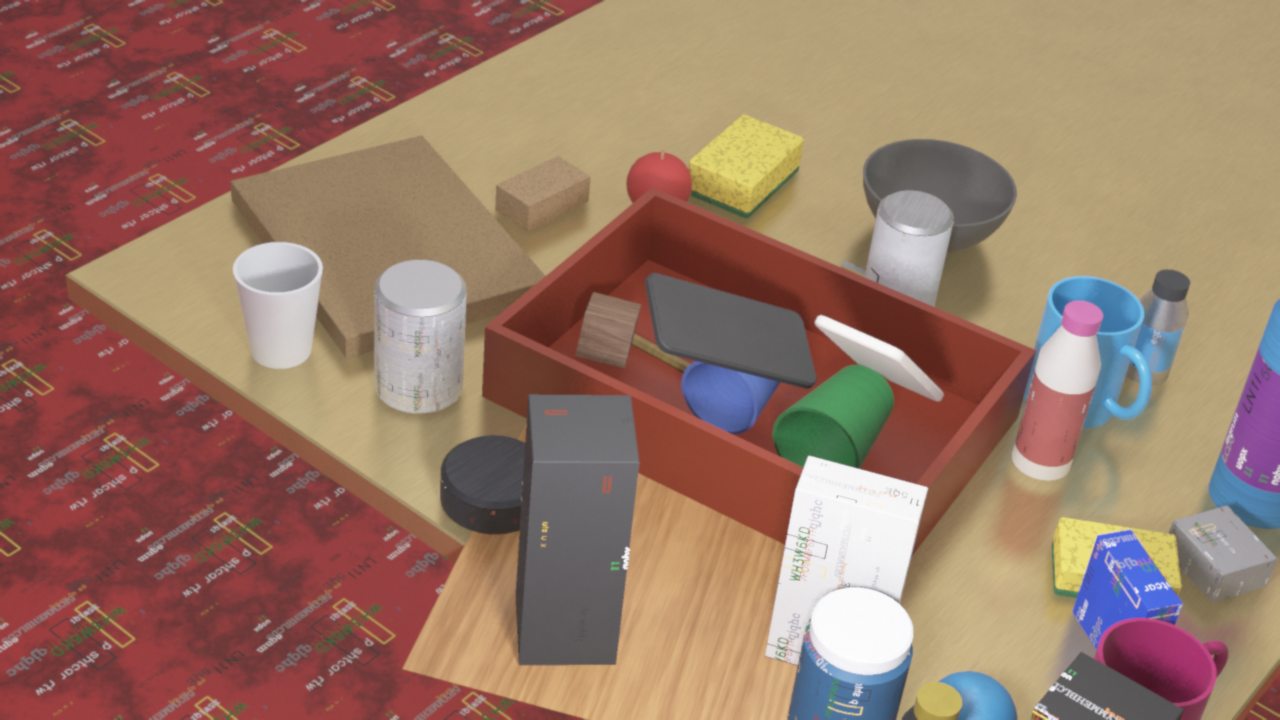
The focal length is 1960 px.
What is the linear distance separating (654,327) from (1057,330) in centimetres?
32.2

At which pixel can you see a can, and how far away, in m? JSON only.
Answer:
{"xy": [419, 336], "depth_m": 1.565}

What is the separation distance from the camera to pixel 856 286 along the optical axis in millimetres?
1694

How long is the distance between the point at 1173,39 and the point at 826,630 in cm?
117.7

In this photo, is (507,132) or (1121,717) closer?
(1121,717)

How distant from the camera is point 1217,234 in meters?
1.932

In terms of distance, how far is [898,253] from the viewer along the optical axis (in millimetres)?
1695

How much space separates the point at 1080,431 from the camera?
1605 millimetres

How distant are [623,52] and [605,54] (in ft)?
0.068

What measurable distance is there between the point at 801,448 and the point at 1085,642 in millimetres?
277

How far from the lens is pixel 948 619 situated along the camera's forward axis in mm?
1490

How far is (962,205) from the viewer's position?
1910 mm

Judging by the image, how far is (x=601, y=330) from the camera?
165.7 centimetres

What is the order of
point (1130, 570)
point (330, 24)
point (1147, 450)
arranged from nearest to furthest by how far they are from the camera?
point (1130, 570), point (1147, 450), point (330, 24)

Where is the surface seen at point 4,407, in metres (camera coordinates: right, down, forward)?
(-0.887, 0.066, 2.732)

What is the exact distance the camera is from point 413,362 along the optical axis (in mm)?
1581

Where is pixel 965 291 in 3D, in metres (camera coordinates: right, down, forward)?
(0.303, -0.064, 1.822)

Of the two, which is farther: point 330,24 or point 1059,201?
point 330,24
